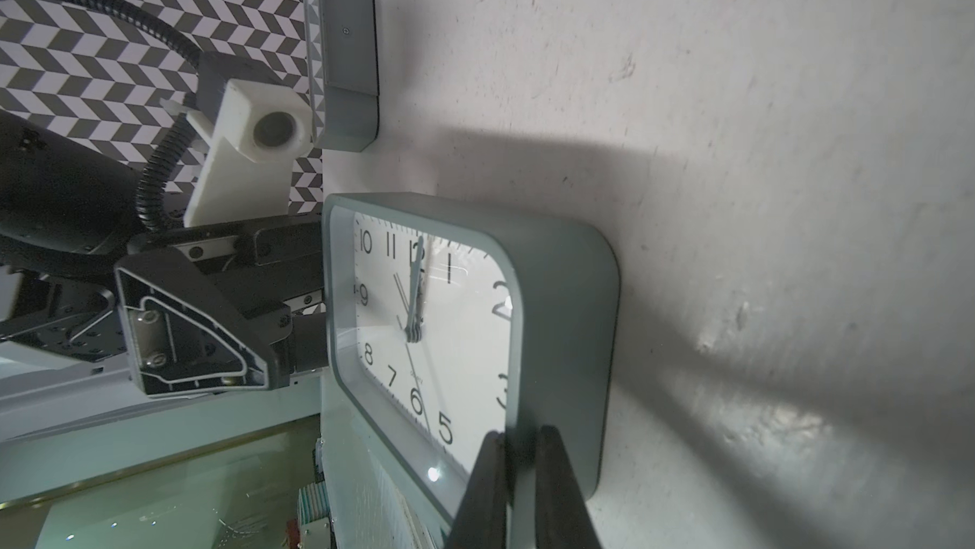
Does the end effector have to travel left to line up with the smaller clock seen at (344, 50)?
Yes.

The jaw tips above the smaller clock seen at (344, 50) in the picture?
No.

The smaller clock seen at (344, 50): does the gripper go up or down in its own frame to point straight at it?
Up.

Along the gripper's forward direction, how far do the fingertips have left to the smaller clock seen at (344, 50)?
253 millimetres forward.

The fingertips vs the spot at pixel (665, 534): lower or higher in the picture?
Higher.

